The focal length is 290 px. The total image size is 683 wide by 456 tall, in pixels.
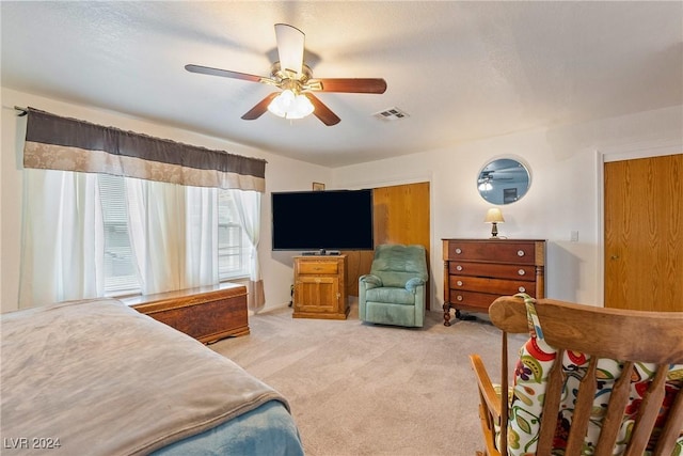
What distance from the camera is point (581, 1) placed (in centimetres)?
148

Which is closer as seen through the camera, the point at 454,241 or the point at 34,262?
the point at 34,262

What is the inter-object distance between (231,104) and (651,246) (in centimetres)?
422

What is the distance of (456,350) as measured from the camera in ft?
9.12

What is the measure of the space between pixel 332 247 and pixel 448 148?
2089 mm

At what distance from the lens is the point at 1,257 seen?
89.8 inches

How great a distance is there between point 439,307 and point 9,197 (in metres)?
4.60

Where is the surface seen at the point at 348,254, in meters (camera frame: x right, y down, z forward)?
(0.12, 0.47, 5.23)

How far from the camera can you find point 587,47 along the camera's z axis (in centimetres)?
184

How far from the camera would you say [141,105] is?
8.68ft

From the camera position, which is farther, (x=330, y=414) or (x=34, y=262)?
(x=34, y=262)

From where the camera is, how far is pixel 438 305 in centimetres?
416

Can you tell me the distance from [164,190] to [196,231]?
0.55 meters

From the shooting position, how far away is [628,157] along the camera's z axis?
2961 mm

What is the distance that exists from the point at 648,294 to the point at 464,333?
1.76m

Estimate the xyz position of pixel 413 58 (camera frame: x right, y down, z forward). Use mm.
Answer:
(481, -1134, 1962)

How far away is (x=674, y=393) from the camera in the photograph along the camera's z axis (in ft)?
2.44

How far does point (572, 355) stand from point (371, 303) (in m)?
2.82

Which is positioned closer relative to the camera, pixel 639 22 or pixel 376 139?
pixel 639 22

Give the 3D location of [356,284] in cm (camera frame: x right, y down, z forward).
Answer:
(27, 98, 510)

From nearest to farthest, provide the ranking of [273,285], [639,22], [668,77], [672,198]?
1. [639,22]
2. [668,77]
3. [672,198]
4. [273,285]

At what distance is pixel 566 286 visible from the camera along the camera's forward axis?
3.23 meters

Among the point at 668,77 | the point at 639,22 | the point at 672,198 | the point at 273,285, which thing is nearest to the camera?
the point at 639,22
